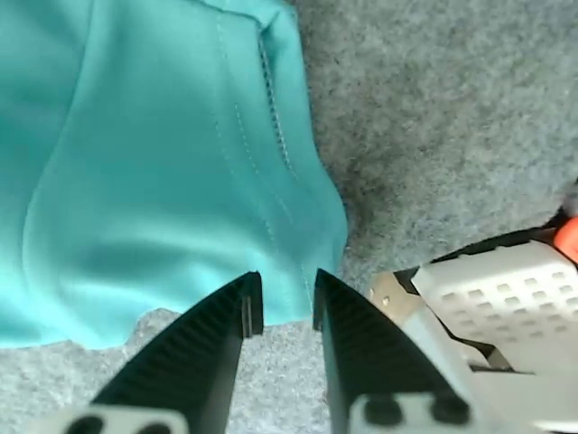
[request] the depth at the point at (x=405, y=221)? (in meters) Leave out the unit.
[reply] 0.154
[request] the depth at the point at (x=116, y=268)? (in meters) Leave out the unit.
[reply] 0.132
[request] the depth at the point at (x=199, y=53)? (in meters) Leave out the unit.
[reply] 0.116
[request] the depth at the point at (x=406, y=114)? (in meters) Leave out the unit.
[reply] 0.135
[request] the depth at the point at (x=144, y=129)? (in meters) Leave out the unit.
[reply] 0.124
